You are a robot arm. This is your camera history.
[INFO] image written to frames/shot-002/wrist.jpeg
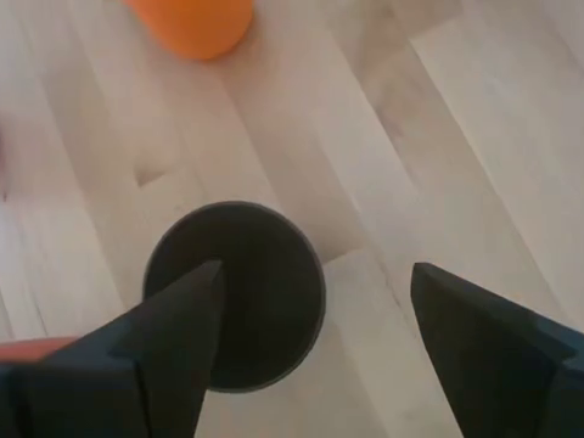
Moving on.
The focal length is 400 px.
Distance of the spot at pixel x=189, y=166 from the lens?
29.9 centimetres
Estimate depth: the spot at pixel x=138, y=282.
29.3 centimetres
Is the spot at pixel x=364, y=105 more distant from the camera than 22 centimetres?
yep
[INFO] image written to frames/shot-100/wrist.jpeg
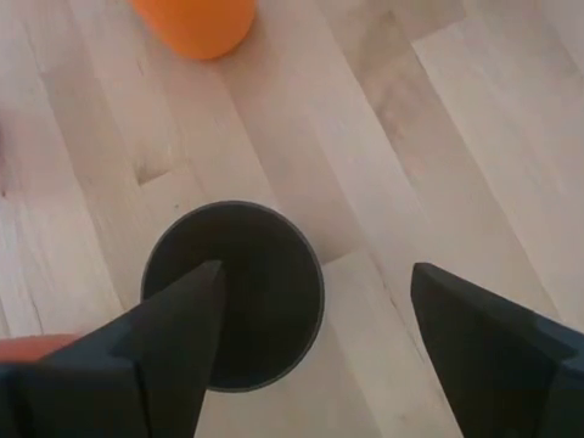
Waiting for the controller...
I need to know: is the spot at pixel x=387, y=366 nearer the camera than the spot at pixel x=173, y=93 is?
yep
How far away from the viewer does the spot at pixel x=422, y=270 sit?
10.2 centimetres
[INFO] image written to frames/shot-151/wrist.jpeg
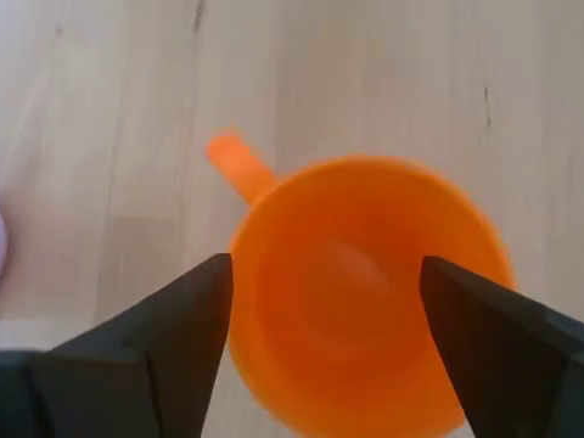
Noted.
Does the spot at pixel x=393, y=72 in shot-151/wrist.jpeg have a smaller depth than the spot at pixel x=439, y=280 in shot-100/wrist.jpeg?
nope
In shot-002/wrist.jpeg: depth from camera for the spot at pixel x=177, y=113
30.6 centimetres
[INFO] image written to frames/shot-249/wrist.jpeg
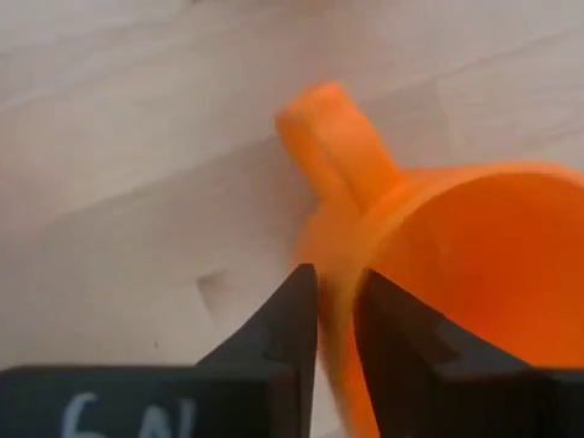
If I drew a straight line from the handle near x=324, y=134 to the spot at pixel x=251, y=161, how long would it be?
6.1 centimetres
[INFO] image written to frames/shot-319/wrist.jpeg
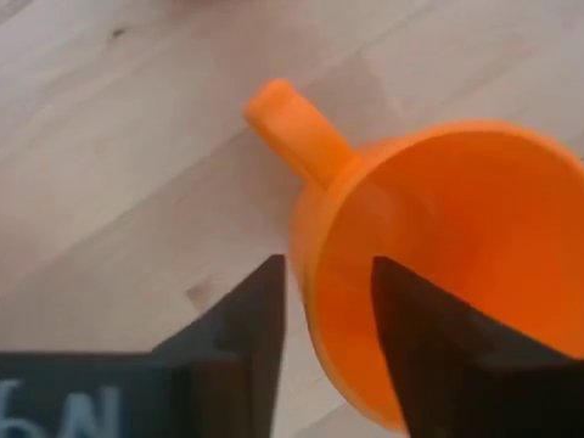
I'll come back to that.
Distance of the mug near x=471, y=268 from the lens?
14.8 centimetres
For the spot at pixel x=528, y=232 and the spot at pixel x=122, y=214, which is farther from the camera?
the spot at pixel x=122, y=214
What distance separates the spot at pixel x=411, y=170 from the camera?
15.2 centimetres
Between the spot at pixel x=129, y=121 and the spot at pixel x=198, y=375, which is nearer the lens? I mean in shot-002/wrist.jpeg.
the spot at pixel x=198, y=375
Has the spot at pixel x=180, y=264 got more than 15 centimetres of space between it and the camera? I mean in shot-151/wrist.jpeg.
yep
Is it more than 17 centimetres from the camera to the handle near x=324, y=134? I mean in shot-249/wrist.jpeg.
nope
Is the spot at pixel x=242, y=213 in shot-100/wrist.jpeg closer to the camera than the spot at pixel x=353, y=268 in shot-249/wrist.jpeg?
nope
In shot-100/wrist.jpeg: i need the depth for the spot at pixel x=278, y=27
30.6 centimetres
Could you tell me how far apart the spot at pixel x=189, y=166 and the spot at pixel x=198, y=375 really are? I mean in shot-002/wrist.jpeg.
23.6 centimetres
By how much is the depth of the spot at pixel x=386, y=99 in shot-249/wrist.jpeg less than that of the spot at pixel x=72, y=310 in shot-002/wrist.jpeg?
13.0 centimetres
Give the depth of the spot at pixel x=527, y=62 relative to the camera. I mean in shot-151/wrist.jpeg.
21.0 centimetres
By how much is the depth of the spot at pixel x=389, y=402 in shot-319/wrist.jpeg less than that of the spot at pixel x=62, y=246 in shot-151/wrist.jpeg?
11.0 centimetres
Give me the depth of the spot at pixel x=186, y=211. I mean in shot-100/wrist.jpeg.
29.5 centimetres
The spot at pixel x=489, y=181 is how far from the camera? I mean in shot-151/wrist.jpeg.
20.1 centimetres
